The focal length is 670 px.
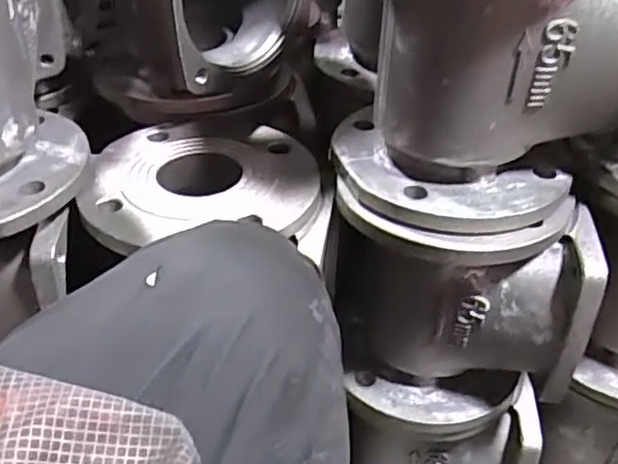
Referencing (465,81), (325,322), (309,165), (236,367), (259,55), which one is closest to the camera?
(236,367)

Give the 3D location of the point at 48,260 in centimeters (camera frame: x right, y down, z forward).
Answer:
(-18.3, 2.0, 46.6)

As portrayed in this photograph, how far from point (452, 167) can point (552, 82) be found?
83 millimetres

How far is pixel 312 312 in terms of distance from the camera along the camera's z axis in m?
0.309

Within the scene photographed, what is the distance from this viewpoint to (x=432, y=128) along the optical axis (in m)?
0.441

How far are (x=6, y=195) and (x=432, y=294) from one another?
0.316m

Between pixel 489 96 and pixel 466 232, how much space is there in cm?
8.9

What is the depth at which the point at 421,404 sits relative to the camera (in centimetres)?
56.1

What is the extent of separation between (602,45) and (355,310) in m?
0.324

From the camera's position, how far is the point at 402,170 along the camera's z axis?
1.571ft

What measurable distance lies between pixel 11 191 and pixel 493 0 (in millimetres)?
338

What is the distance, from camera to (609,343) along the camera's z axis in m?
0.580

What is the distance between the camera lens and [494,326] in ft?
1.633

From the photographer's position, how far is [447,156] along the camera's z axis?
443mm

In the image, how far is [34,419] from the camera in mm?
227

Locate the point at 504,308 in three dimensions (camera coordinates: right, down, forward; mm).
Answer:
(143, 56, 489)

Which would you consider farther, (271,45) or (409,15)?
(271,45)

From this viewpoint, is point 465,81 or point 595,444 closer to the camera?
point 465,81

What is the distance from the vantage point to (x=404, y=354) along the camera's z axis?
55.7cm

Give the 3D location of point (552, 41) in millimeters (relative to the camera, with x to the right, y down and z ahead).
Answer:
(145, -113, 394)

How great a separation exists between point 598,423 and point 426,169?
1.096 feet

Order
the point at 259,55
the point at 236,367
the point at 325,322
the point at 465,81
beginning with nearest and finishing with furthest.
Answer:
the point at 236,367 < the point at 325,322 < the point at 465,81 < the point at 259,55
